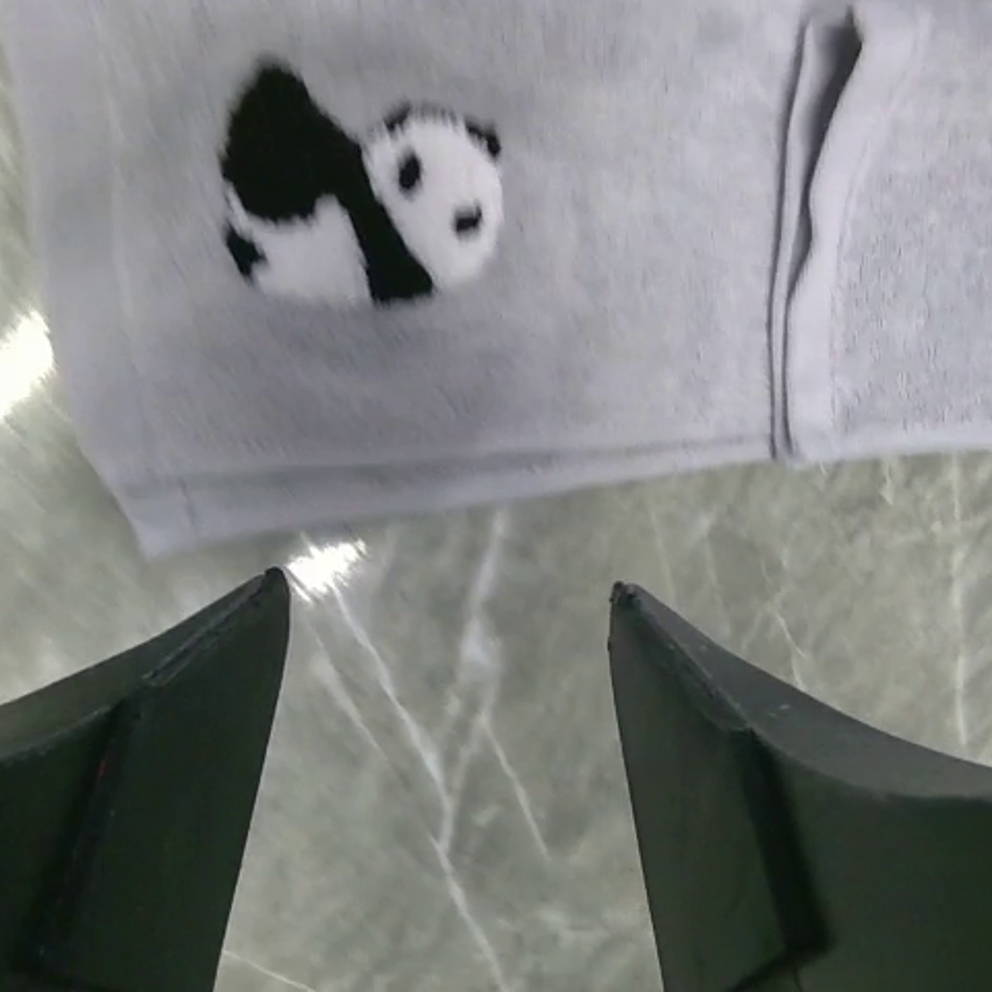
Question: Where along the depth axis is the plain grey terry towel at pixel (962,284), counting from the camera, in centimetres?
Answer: The plain grey terry towel at pixel (962,284) sits about 25.7 centimetres away.

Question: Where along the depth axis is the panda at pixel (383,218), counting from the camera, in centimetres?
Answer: The panda at pixel (383,218) sits about 19.3 centimetres away.

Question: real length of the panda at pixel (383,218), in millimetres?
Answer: I'd say 67 millimetres.

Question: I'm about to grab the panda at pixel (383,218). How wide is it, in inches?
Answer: Looks like 1.7 inches.

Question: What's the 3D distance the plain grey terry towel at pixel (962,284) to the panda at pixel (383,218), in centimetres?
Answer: About 18.9 centimetres, straight-line.

